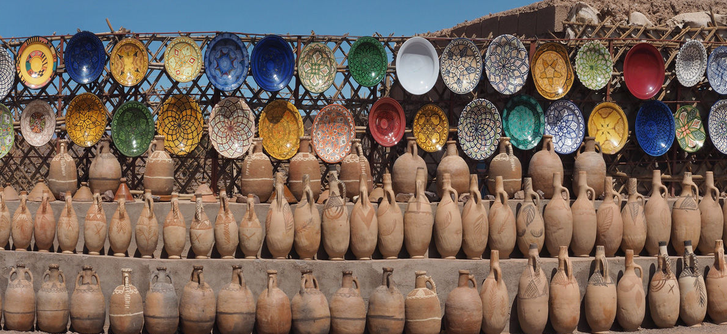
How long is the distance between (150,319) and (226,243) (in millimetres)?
814

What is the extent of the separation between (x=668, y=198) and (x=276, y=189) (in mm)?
3799

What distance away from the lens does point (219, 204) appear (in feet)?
21.2

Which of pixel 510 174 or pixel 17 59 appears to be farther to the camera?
pixel 17 59

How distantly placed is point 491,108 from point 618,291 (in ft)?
9.06

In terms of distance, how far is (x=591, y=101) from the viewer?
28.3 feet

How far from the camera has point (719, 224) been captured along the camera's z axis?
664 centimetres

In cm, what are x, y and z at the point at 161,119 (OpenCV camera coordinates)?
(-213, -50, 814)

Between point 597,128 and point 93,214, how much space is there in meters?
5.34

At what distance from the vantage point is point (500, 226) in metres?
6.23

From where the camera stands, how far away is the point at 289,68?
8.15 metres

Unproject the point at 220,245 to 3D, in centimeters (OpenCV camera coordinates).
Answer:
(-116, 64, 619)

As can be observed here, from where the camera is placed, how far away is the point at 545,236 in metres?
6.39

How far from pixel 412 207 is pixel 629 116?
3856mm

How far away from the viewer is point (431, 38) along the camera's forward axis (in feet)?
27.3

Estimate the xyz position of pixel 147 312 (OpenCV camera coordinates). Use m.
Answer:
(-1.64, 1.11, 5.83)

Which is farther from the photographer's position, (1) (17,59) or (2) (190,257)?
(1) (17,59)

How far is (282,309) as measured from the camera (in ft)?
18.6

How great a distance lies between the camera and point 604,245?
21.0 ft

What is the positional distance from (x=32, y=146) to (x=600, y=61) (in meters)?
6.48

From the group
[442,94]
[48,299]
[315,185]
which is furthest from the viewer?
[442,94]

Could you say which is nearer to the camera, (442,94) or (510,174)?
(510,174)

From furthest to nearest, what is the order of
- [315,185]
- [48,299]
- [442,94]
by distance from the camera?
[442,94]
[315,185]
[48,299]
